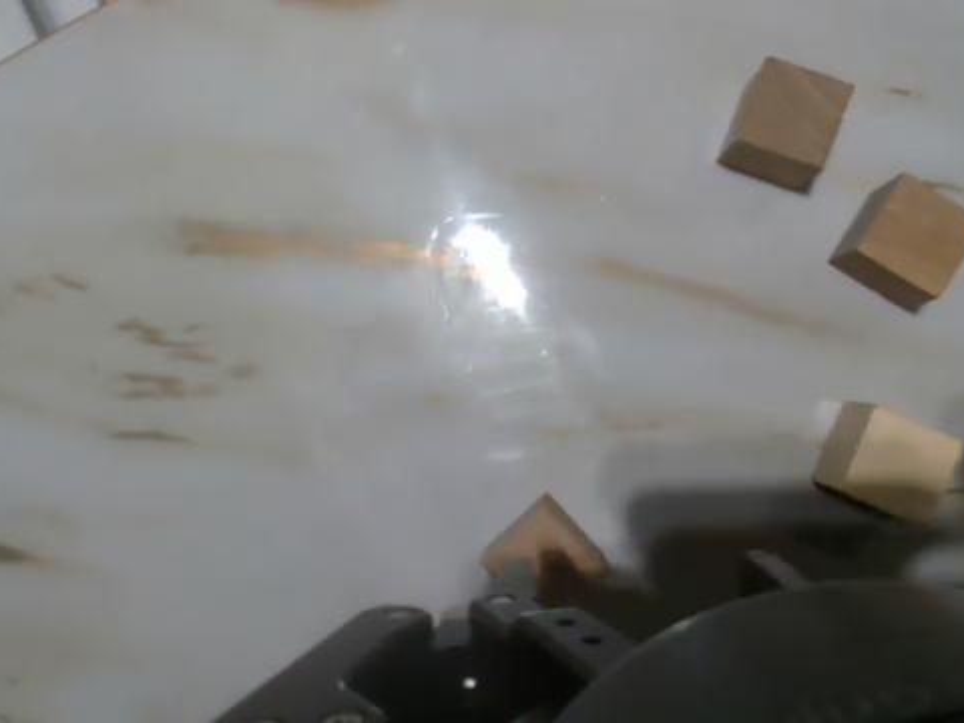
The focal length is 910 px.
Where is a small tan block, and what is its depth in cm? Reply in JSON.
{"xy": [902, 250], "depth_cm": 28.7}
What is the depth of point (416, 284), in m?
0.326
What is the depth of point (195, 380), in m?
0.330
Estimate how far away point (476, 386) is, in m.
0.323
